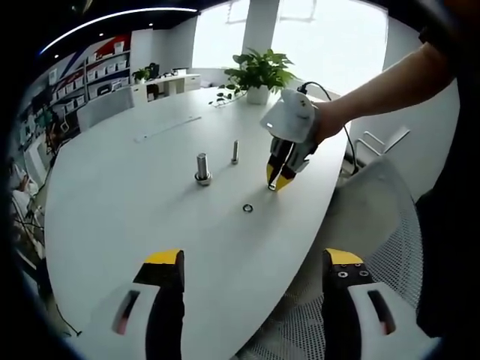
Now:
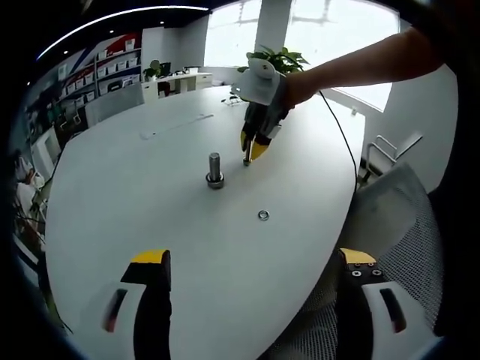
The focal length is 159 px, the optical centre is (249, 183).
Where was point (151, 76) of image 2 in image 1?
[140, 78]
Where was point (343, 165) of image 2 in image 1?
[326, 161]
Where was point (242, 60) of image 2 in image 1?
[229, 61]
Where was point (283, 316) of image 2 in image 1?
[268, 300]
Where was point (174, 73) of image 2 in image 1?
[162, 76]
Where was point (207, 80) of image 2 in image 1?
[195, 82]
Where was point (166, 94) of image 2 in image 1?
[154, 96]
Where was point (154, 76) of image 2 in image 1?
[143, 78]
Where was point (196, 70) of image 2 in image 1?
[184, 71]
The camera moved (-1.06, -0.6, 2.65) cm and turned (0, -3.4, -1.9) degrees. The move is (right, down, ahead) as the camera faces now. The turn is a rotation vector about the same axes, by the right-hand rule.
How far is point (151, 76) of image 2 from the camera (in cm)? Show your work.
Same point in image 1: (140, 78)
Lens distortion: too large to triangulate
Depth by eye ≈ 197.6 cm
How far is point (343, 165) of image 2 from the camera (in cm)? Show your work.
Same point in image 1: (326, 161)
Lens distortion: too large to triangulate
Depth by eye ≈ 42.1 cm
